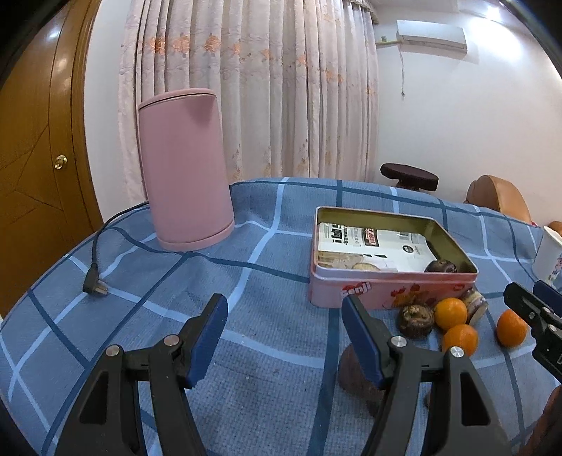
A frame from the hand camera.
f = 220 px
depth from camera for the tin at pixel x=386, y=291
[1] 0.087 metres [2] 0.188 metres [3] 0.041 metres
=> 2
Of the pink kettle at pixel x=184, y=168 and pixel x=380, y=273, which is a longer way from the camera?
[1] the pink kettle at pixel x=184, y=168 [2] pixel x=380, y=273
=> 1
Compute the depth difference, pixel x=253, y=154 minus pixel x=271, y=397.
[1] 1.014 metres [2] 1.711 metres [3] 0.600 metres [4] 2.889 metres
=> 1
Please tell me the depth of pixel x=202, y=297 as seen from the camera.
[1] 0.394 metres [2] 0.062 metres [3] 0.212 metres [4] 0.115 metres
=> 3
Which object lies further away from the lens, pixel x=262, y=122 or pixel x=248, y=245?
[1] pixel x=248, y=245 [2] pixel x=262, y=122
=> 2
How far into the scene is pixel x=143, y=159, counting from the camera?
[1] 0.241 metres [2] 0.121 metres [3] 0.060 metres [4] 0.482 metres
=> 1
